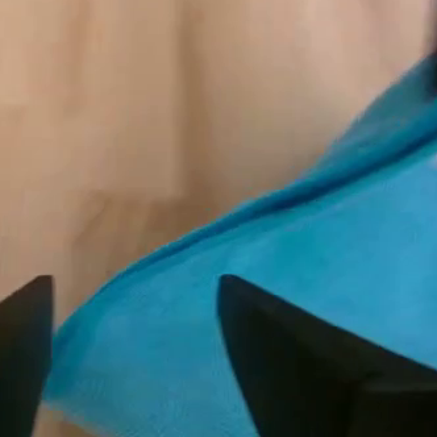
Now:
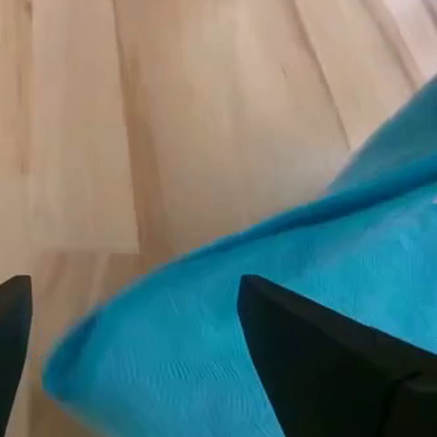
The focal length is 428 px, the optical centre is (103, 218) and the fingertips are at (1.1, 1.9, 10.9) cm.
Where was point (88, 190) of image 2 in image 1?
[137, 134]
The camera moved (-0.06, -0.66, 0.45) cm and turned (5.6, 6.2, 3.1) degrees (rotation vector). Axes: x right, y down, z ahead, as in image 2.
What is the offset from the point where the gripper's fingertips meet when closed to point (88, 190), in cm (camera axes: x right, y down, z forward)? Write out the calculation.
In image 1: (137, 134)
Lens distortion: small
Corrected for the turn = (137, 134) rotated by (-5.6, -6.2, -3.1) degrees = (87, 176)
Shift in y = 176 − 190 = -14 px
Pixels from centre = 176 − 218 = -42 px
Depth = (focal length × move down − pixels from centre × move ahead) ÷ shift = (428 × (-0.66) − (-42) × 0.45) ÷ (-14) = (-282.48 − (-18.9)) ÷ (-14) = -263.58 ÷ (-14) = 18.8 cm
Right of the camera = (x − centre x) × depth ÷ focal length = (88 − 103) × 18.8 ÷ 428 = -0.7 cm
Down from the camera = (y − centre y) × depth ÷ focal length = (190 − 218) × 18.8 ÷ 428 = -1.2 cm
Offset = (right, down, depth) − fingertips = (-0.7, -1.2, 18.8) − (1.1, 1.9, 10.9) = (-1.8, -3.1, 7.9) cm
Between the fingers? no
